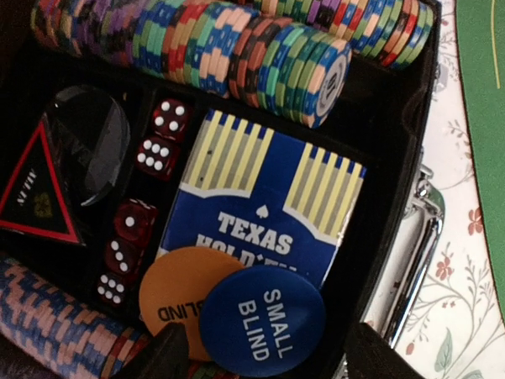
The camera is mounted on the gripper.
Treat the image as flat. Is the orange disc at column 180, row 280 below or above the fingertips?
above
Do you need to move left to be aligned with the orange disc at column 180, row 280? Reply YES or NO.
YES
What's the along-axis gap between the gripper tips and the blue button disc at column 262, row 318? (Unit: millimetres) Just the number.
6
